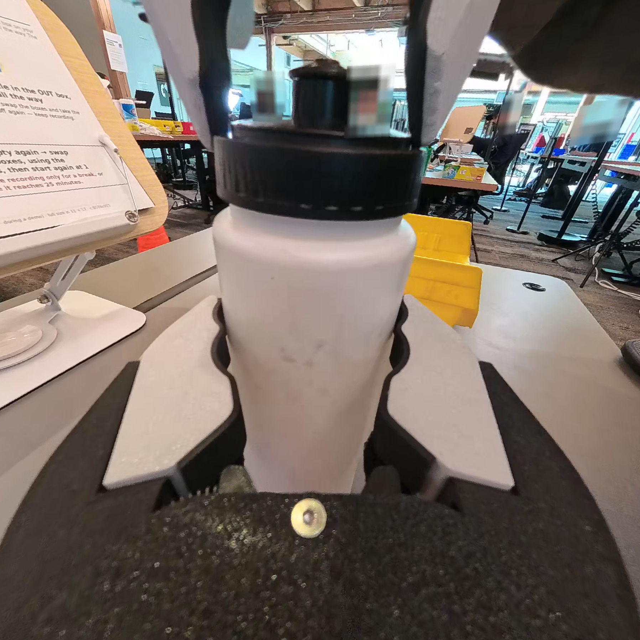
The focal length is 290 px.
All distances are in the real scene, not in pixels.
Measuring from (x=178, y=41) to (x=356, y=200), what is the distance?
64 millimetres

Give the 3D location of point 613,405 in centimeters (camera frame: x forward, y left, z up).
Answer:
(29.0, -28.9, -8.4)

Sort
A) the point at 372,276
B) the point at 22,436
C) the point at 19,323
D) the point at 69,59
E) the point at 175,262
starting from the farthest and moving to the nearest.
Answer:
the point at 175,262
the point at 19,323
the point at 69,59
the point at 22,436
the point at 372,276

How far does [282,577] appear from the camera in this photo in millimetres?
42

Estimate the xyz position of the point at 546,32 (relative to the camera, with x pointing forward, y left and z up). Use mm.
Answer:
(160, -125, 159)

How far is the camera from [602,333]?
0.401 metres

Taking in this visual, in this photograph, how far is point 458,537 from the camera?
0.047m

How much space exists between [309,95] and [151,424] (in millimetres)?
90

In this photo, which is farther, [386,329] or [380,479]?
[386,329]

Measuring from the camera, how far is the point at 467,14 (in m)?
0.064

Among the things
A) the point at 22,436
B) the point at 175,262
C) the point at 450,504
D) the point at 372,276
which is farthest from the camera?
the point at 175,262

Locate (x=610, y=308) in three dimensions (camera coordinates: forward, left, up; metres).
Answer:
(1.961, -1.939, 0.079)

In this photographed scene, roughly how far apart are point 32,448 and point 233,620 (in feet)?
0.890

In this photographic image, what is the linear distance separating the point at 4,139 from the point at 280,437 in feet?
1.027

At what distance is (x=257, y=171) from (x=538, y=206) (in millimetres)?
6253

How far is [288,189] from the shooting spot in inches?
2.72

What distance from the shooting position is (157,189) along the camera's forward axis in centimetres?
32.6

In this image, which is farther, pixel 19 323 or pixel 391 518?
pixel 19 323

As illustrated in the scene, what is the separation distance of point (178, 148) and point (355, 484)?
5.337 metres

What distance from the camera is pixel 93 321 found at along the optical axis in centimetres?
34.1

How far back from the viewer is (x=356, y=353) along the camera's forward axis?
0.099 metres

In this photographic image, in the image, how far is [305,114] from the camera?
7.3 centimetres
